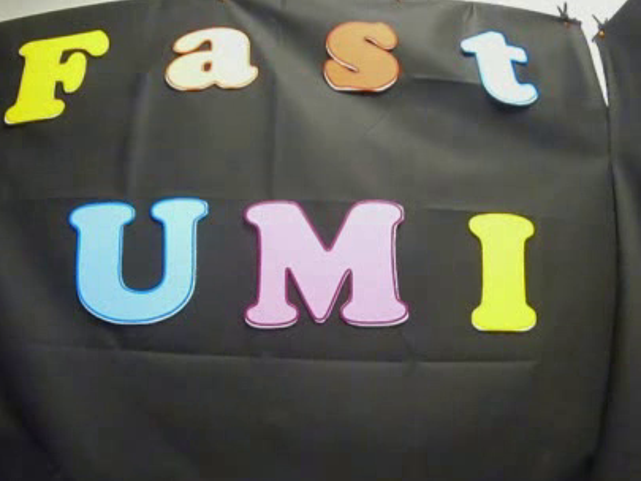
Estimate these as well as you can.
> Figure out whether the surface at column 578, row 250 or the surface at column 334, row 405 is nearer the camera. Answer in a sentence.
In the comparison between the surface at column 334, row 405 and the surface at column 578, row 250, the closer to the camera is the surface at column 334, row 405.
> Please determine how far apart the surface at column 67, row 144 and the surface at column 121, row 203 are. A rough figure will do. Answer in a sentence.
Between the surface at column 67, row 144 and the surface at column 121, row 203, the distance is 27 cm.
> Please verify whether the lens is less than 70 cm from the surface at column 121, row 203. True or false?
False
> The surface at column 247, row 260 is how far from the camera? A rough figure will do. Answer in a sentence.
The distance from the camera to the surface at column 247, row 260 is 109 cm.
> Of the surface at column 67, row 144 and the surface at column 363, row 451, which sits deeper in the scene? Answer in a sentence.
Checking the surface at column 67, row 144 against the surface at column 363, row 451, the farther from the camera turns out to be the surface at column 67, row 144.
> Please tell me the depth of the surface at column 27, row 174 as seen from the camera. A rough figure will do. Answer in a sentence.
The depth of the surface at column 27, row 174 is 115 cm.
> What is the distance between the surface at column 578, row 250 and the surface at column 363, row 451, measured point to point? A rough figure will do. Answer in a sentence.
distance from the surface at column 578, row 250 to the surface at column 363, row 451 is roughly 74 cm
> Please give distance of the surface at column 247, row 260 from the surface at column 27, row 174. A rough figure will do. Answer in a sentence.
The distance separating the surface at column 247, row 260 and the surface at column 27, row 174 is roughly 63 cm.
